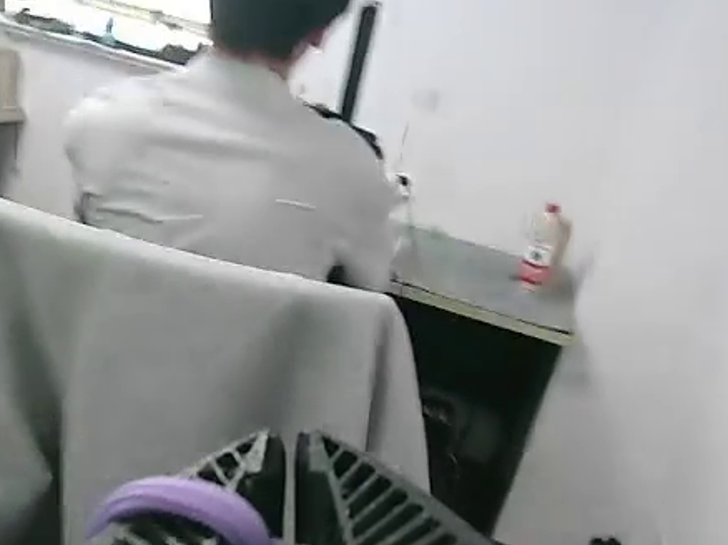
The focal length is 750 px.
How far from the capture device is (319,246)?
3.329ft

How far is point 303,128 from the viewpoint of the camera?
3.274 ft

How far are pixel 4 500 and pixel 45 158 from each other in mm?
1966

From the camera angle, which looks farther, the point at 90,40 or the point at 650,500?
the point at 90,40

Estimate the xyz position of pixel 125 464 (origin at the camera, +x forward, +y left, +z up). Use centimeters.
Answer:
(66.5, 21.6, -17.4)

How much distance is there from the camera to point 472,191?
1890 millimetres

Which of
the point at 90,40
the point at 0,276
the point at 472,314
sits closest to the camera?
the point at 0,276

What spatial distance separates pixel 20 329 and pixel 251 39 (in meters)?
0.49

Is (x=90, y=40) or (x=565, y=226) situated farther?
(x=90, y=40)

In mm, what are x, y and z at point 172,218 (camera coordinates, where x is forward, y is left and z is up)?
(926, 238, 67)

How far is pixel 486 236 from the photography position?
189.6cm

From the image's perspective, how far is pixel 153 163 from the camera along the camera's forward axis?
0.94 metres

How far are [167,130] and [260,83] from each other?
13.6cm

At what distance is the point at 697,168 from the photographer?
5.367 ft

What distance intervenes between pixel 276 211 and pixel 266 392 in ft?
1.10

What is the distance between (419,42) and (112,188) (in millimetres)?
1131

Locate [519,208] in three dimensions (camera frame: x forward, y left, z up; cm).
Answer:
(185.6, -37.9, 15.5)

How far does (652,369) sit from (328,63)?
1.10 m

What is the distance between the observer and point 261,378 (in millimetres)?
678

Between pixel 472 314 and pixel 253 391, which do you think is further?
pixel 472 314

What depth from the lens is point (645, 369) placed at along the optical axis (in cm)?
170.2

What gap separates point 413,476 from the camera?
72.6cm

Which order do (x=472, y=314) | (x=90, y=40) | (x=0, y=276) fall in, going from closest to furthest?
(x=0, y=276) → (x=472, y=314) → (x=90, y=40)
